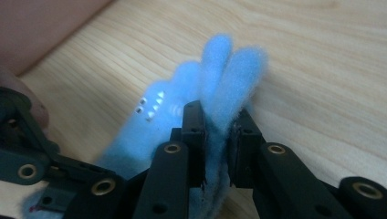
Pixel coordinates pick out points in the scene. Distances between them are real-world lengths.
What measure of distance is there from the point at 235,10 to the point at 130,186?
0.533 feet

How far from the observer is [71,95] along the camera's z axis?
166 millimetres

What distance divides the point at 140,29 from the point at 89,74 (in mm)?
62

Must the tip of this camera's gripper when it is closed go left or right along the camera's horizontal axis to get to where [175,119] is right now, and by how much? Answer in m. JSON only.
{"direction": "left", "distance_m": 0.018}

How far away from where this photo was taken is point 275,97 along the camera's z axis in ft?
0.413

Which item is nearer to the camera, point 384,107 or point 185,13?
point 384,107

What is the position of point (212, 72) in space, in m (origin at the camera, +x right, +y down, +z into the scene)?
(0.008, -0.015, 0.080)

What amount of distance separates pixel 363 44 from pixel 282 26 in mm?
53

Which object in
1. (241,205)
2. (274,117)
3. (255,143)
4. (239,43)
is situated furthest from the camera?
(239,43)

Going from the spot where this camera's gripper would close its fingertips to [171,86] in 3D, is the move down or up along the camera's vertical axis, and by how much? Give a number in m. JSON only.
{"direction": "up", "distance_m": 0.020}

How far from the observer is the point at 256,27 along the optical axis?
15.5 centimetres

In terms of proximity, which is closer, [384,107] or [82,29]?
[384,107]

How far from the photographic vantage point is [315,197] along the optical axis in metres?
0.048

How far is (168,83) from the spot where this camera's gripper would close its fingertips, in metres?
0.035

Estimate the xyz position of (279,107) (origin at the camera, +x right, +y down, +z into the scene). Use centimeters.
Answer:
(5.3, -0.1, 12.2)

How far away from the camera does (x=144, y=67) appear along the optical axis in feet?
0.530

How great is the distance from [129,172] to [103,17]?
177 mm

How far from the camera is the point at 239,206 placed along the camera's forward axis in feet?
0.322

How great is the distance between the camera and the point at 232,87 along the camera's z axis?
7.1cm

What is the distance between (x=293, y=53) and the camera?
0.137 metres

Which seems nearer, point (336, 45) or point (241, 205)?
point (241, 205)

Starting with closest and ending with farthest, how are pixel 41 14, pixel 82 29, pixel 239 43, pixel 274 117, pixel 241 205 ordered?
1. pixel 241 205
2. pixel 274 117
3. pixel 239 43
4. pixel 41 14
5. pixel 82 29

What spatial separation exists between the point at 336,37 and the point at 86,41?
0.698 feet

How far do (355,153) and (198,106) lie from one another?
0.087 m

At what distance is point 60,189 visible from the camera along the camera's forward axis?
64 mm

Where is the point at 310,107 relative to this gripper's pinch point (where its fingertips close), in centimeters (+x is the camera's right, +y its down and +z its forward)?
(6.1, -0.7, 0.6)

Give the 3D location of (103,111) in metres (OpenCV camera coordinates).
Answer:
(-0.068, 0.001, 0.151)
